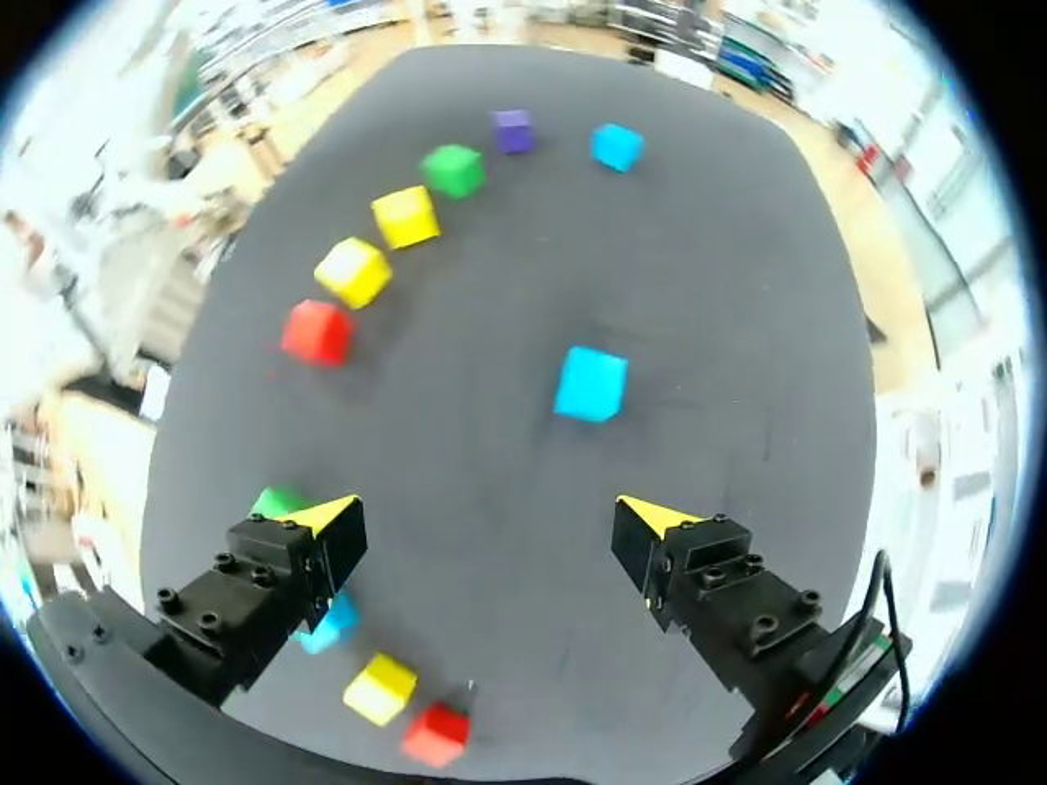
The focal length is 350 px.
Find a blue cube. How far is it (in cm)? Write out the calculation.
Pixel: (591, 393)
Opposite edges: (585, 418), (599, 349)
Size in the image = √((599 - 585)² + (418 - 349)²) = 70 px
Physical size ≈ 3.7 cm
Distance = focal length · physical size / size in the image = 350 · 3.7 / 70 = 18.5 cm
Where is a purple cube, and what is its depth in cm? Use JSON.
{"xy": [514, 131], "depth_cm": 24.2}
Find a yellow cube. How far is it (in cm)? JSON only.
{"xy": [404, 213], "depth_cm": 20.9}
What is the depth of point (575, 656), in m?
0.159
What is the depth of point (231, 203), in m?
1.282
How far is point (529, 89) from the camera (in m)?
0.303
